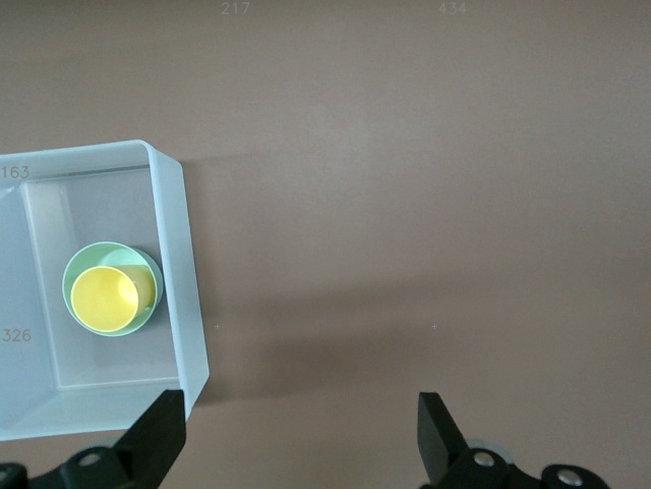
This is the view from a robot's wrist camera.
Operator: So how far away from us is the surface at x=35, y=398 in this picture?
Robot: 51.3 cm.
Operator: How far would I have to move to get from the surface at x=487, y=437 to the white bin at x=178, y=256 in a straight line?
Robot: 47.9 cm.
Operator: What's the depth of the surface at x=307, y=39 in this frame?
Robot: 49.7 cm.
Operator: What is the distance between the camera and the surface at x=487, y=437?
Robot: 54.4 cm.
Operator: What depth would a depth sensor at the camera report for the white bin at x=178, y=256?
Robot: 46.5 cm.
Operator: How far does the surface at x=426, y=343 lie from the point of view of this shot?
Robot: 53.3 cm.
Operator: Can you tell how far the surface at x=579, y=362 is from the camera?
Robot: 53.0 cm.
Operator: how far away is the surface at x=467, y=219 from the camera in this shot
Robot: 51.5 cm.
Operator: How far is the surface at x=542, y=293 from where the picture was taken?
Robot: 52.2 cm.
